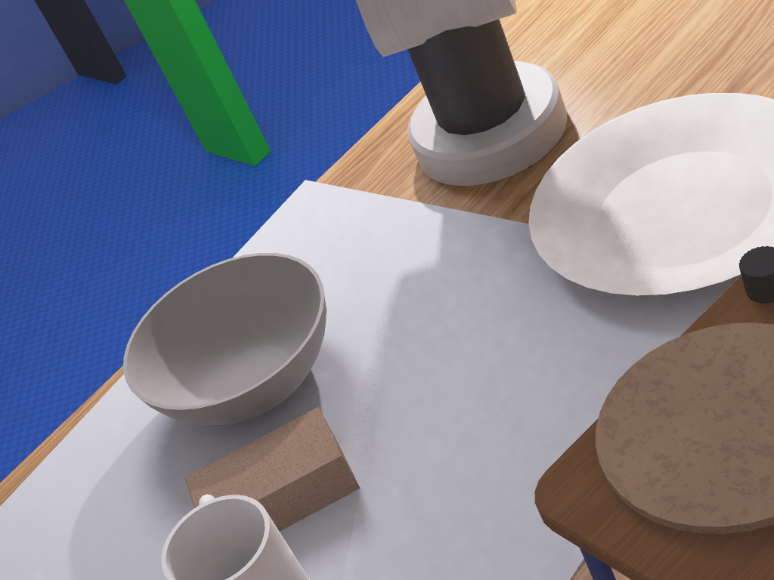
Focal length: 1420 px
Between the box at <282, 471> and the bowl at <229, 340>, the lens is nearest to the box.
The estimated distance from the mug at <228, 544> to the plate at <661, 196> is 16.6 inches.
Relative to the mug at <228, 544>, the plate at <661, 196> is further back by 7.5 inches.
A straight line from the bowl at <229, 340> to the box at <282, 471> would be 7.5 inches long.
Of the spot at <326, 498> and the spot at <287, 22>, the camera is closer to the spot at <326, 498>.
